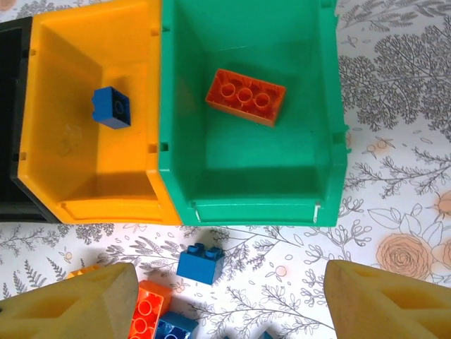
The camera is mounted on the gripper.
Q: Which vertical line of a 3x3 composition grid lies farther from the blue lego near (x=111, y=105): left or right?
[A] left [B] right
A: [B] right
Q: To centre the blue lego near (x=111, y=105), which direction would be counterproductive to pan, left or right?
[A] right [B] left
A: [A] right
